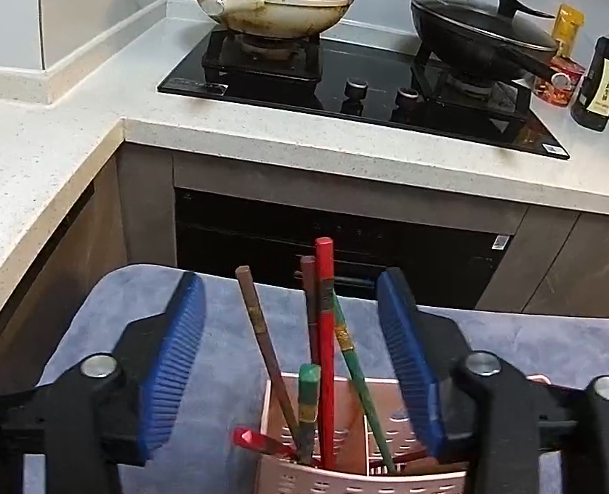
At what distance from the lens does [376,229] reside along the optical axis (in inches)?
28.87

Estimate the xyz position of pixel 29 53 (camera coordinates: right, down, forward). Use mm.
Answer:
(-424, -278, 542)

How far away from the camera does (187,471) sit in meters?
0.329

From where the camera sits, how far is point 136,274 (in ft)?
1.586

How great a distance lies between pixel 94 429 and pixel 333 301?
16.9 cm

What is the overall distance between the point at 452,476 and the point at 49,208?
18.07 inches

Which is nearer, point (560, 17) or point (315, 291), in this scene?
point (315, 291)

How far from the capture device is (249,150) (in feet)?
2.055

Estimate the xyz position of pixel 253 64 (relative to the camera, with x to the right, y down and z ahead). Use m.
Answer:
(-0.096, -0.339, 0.780)

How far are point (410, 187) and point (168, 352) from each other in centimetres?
61.4

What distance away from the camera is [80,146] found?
0.526m

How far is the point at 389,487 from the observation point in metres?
0.229

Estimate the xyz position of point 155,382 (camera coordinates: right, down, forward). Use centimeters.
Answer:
(-2.9, 2.8, 8.4)

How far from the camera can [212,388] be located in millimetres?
395

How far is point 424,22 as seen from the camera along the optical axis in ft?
2.445

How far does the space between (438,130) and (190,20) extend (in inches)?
28.28

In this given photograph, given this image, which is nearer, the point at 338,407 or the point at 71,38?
the point at 338,407

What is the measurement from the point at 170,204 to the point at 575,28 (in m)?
1.113

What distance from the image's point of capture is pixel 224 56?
2.585ft

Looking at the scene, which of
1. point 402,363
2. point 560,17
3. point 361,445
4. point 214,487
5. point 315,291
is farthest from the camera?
point 560,17

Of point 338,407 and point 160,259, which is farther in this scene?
point 160,259

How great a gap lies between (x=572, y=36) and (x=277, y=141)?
0.938 metres

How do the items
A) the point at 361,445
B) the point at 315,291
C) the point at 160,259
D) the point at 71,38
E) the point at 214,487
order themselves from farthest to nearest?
the point at 160,259 > the point at 71,38 > the point at 214,487 > the point at 361,445 > the point at 315,291
